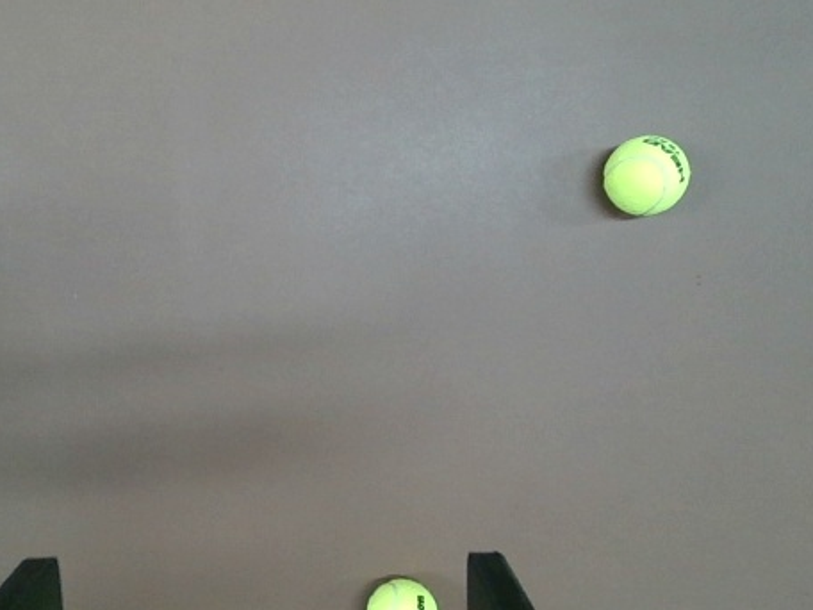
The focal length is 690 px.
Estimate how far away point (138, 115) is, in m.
0.634
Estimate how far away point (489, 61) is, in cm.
61.3
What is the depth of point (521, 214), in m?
0.629
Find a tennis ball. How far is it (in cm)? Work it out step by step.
Pixel: (646, 172)
Edge pixels: (647, 136), (647, 214)
Span in pixels = 214 - 136 = 78 px
Actual span ≈ 6.6 cm
Distance from the camera = focal length * actual span / span in pixels = 690 * 6.6 / 78 = 58.4 cm
